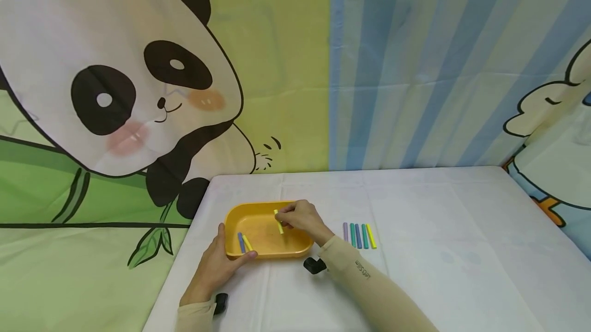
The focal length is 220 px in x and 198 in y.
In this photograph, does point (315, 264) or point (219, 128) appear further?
point (219, 128)

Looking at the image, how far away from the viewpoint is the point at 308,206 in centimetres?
49.6

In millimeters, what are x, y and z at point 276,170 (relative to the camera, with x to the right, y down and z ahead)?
(-76, 15, 788)

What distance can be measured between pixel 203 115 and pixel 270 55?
0.271 m

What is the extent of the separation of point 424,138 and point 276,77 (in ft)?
1.568

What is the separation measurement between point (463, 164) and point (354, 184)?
1.268 ft

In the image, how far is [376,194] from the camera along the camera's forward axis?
0.694m

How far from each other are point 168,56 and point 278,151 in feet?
1.281

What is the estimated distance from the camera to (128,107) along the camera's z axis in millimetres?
470

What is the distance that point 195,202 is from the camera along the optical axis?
2.297 ft

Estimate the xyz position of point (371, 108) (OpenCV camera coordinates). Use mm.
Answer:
(191, -169, 562)

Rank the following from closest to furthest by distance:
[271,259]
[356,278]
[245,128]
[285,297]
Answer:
1. [356,278]
2. [285,297]
3. [271,259]
4. [245,128]

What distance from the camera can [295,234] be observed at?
0.608 m

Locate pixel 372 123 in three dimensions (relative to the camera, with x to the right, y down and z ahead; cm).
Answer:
(20.8, -13.4, 60.2)

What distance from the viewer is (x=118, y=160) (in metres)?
0.459

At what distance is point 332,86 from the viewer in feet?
1.737

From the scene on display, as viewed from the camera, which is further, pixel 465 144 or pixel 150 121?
pixel 465 144

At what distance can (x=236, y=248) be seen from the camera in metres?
0.587

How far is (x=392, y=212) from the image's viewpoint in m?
0.629

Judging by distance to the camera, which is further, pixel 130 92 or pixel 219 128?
pixel 219 128

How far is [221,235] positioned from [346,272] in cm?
31.5

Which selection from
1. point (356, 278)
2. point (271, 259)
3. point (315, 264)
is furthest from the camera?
point (271, 259)

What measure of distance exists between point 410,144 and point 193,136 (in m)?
0.665
